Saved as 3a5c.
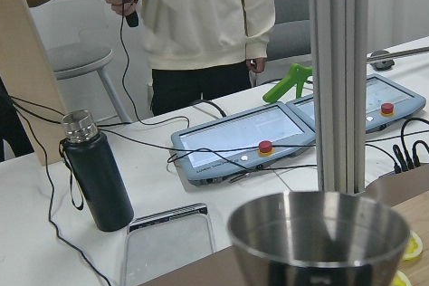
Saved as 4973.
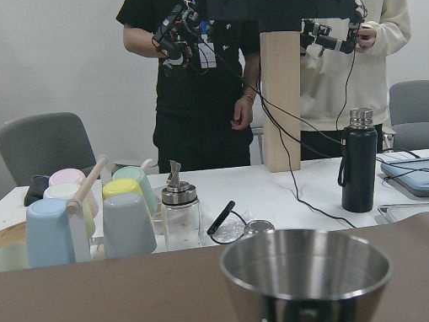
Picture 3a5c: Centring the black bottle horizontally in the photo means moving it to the right.
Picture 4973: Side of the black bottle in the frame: right.
